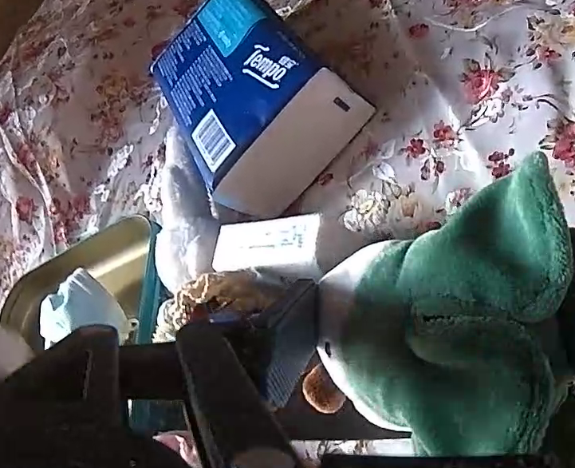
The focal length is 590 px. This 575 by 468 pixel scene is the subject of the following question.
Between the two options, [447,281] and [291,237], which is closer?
[447,281]

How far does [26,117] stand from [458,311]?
1.766ft

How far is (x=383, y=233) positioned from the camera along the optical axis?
1.022ft

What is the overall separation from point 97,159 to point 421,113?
1.109 ft

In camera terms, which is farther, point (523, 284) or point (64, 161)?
point (64, 161)

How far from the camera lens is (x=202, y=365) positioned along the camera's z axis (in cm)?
8.8

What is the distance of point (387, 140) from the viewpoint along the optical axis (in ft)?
1.081

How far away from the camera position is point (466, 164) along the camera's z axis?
11.28 inches

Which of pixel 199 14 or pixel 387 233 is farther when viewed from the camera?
pixel 199 14

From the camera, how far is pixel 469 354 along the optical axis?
10.8 cm

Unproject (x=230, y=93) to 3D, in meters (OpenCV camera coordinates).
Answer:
(-0.035, -0.081, 0.343)

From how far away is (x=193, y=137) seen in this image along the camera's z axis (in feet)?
1.163

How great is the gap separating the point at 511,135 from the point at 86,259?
339 millimetres

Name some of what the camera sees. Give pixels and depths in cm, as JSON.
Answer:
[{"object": "blue Tempo tissue box", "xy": [255, 120], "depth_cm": 32.1}, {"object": "small white pack", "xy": [265, 240], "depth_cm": 29.8}]

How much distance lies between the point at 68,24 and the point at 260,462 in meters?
0.631

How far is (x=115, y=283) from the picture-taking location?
44.5 cm

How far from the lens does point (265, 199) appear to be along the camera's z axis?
0.351 m

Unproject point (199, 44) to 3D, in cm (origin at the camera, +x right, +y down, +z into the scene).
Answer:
(-6.3, -12.5, 39.0)
